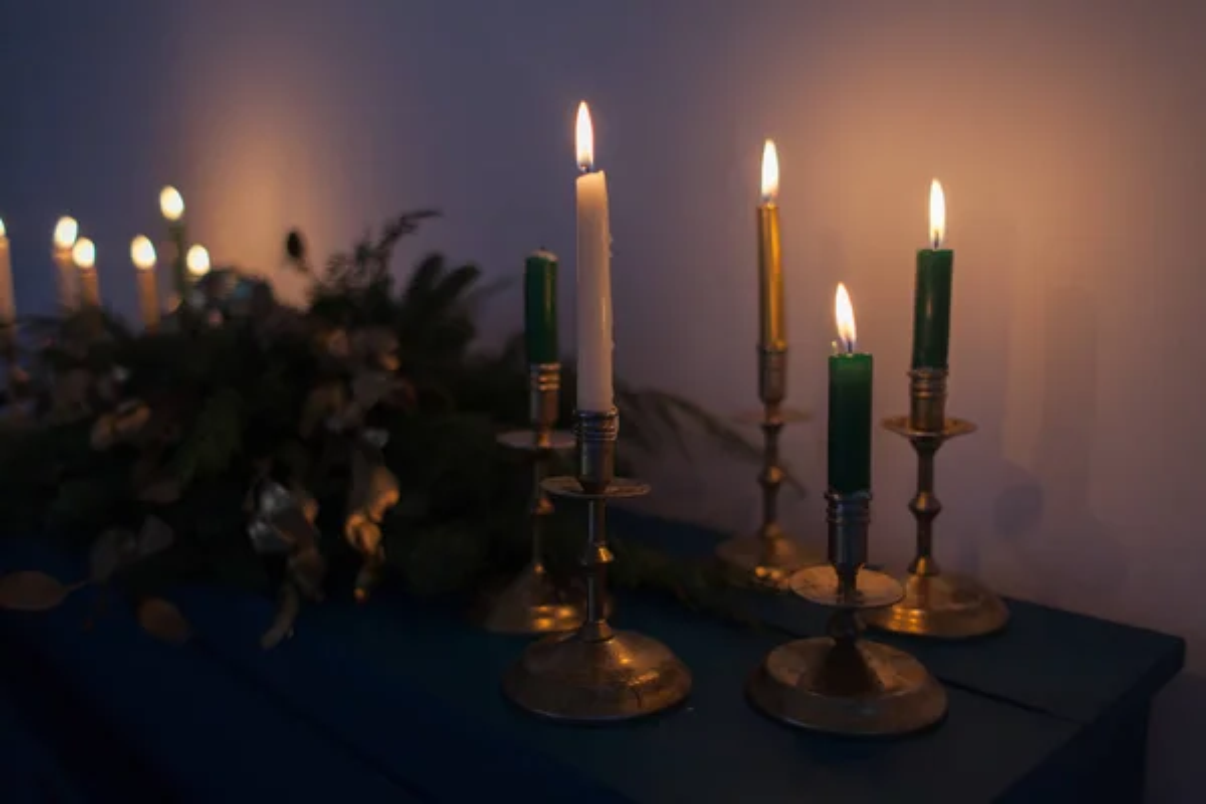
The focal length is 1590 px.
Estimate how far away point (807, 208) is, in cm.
117.3
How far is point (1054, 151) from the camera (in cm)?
101.9
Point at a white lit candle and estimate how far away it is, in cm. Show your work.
Position in the image: (593, 276)
Edge pixels: (585, 107), (597, 409)
Span in the image = √((597 − 585)² + (409 − 107)²) = 302 px
True span ≈ 16.3 cm
Distance = focal length × true span ÷ span in the image = 1590 × 16.3 ÷ 302 = 85.8 cm
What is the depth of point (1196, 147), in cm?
95.4
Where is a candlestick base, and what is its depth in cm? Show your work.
Position in the image: (847, 688)
Edge pixels: (750, 678), (945, 698)
Span in the image = √((945 − 750)² + (698 − 678)²) = 196 px
True span ≈ 10.7 cm
Distance = focal length × true span ÷ span in the image = 1590 × 10.7 ÷ 196 = 86.8 cm
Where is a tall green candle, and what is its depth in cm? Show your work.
Position in the image: (849, 407)
Edge pixels: (845, 286), (849, 493)
Span in the image = √((849 − 845)² + (493 − 286)²) = 207 px
True span ≈ 11.0 cm
Distance = focal length × true span ÷ span in the image = 1590 × 11.0 ÷ 207 = 84.5 cm
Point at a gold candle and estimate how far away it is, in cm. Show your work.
Position in the image: (770, 260)
Edge pixels: (766, 141), (772, 348)
Span in the image = √((772 − 766)² + (348 − 141)²) = 207 px
True span ≈ 13.7 cm
Distance = focal length × true span ÷ span in the image = 1590 × 13.7 ÷ 207 = 105.2 cm
